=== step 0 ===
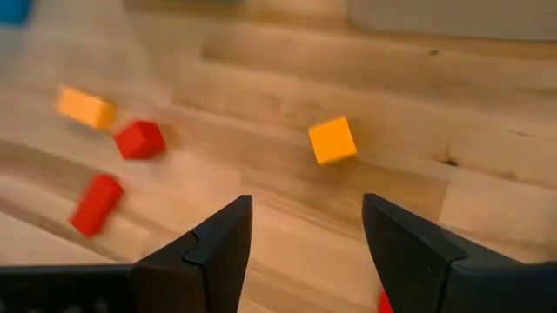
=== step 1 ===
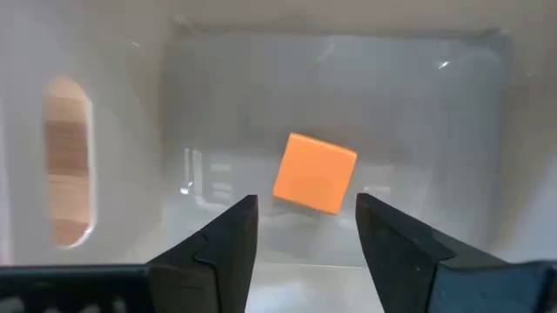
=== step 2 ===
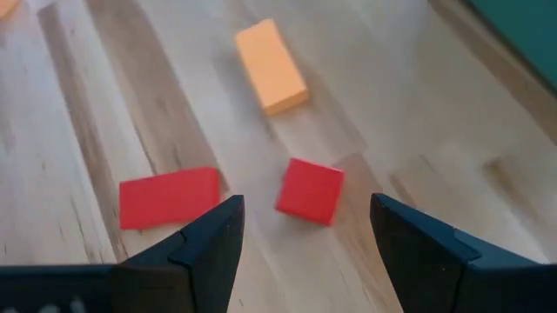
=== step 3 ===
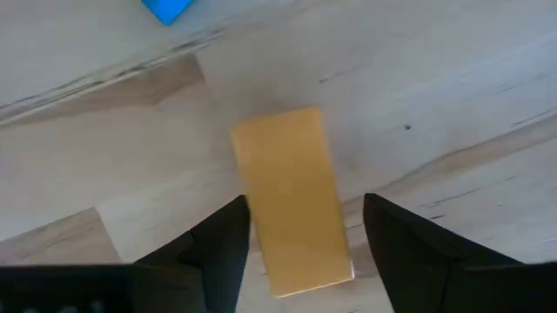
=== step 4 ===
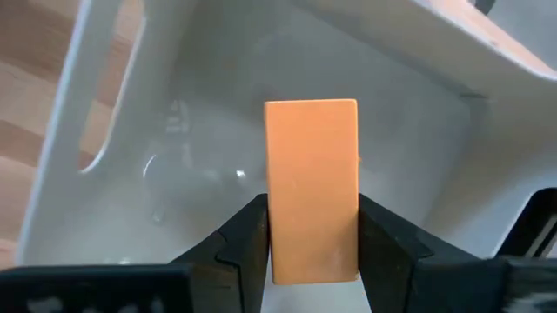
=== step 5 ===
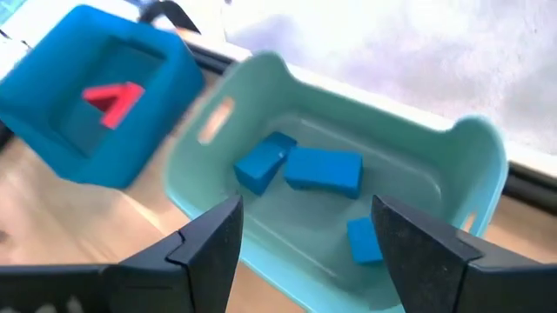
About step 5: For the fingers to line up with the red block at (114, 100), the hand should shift 22.9 cm to the left.
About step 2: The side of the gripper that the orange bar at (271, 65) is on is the left.
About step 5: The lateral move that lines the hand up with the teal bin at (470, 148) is 10.8 cm to the right.
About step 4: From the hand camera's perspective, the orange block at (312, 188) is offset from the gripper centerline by 1.6 cm up.
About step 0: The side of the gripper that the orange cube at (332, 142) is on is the right.
